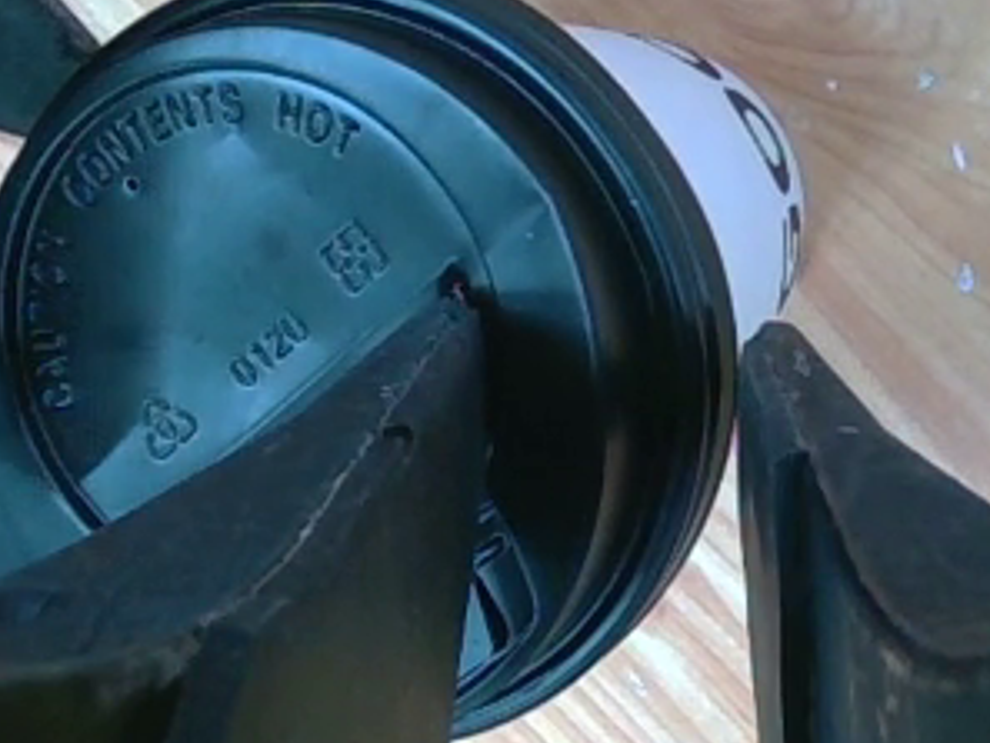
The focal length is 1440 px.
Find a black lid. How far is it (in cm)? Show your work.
Location: (341, 138)
Edge pixels: (45, 118), (714, 491)
Apparent size = √((714 − 45)² + (491 − 118)²) = 766 px
Actual size ≈ 8.2 cm
Depth = focal length × actual size / apparent size = 1440 × 8.2 / 766 = 15.4 cm
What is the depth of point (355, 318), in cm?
14.9
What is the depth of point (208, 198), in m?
0.152
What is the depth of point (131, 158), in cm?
15.4
